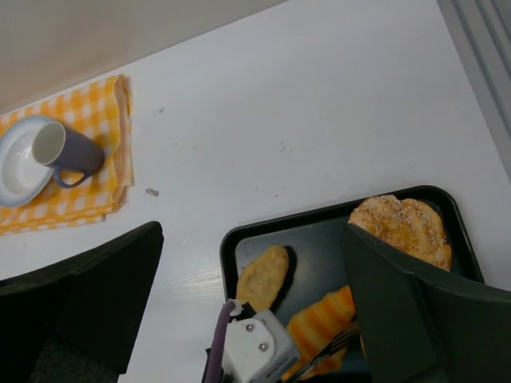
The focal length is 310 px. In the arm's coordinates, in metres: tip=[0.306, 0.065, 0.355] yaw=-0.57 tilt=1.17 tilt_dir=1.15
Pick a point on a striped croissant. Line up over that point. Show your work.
Striped croissant: pixel (314, 326)
Going straight down, the gripper lands at: (337, 262)
Offset right in the image ≈ -0.028 m
Offset up in the image ≈ -0.084 m
Image right, in the arm's axes = (cos(yaw), sin(yaw)) = (cos(-0.57), sin(-0.57)) = (0.842, -0.540)
Image up, in the arm's axes = (-sin(yaw), cos(yaw)) = (0.540, 0.842)
Move = offset right × image right + offset up × image up = -0.028 × (0.842, -0.540) + (-0.084) × (0.540, 0.842) = (-0.069, -0.056) m
New position = tip + move = (0.306, 0.065) + (-0.069, -0.056) = (0.237, 0.009) m
Distance to move = √((-0.069)² + (-0.056)²) = 0.089 m
Lined up before moving (within 0.02 m)? 0.089 ≥ 0.02, so no
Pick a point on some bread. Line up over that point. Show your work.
Bread: pixel (407, 223)
Going straight down, the gripper lands at: (337, 262)
Offset right in the image ≈ 0.093 m
Offset up in the image ≈ 0.039 m
Image right, in the arm's axes = (cos(yaw), sin(yaw)) = (cos(-0.57), sin(-0.57)) = (0.842, -0.540)
Image up, in the arm's axes = (-sin(yaw), cos(yaw)) = (0.540, 0.842)
Move = offset right × image right + offset up × image up = 0.093 × (0.842, -0.540) + 0.039 × (0.540, 0.842) = (0.099, -0.017) m
New position = tip + move = (0.306, 0.065) + (0.099, -0.017) = (0.405, 0.048) m
Distance to move = √(0.099² + (-0.017)²) = 0.100 m
Lined up before moving (within 0.02 m)? 0.100 ≥ 0.02, so no
